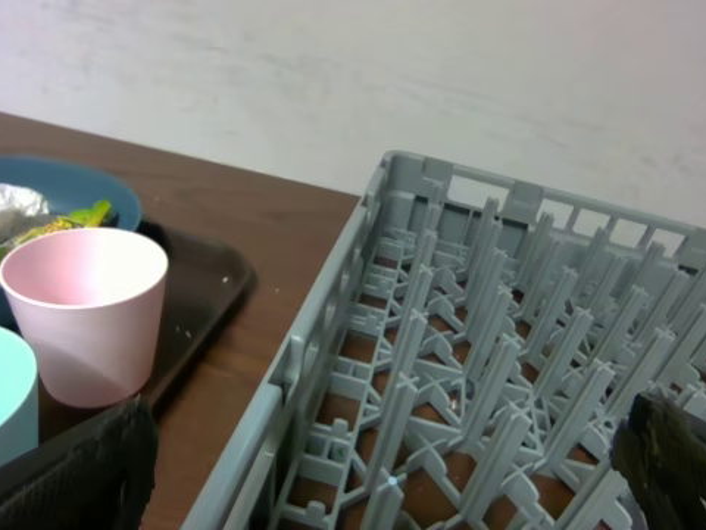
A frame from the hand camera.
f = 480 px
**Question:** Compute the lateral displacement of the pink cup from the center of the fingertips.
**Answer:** My estimate is 178 mm to the left.

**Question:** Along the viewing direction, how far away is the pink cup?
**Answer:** I'd estimate 281 mm.

